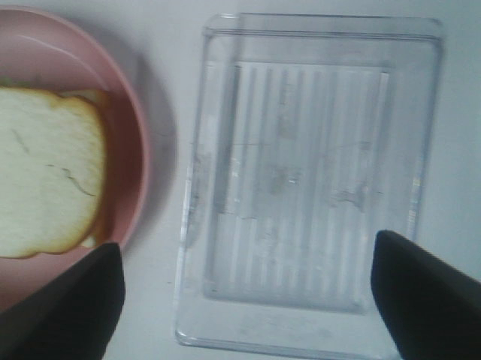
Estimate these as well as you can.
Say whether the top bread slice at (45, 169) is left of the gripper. yep
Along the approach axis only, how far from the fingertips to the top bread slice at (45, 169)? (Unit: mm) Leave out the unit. 111
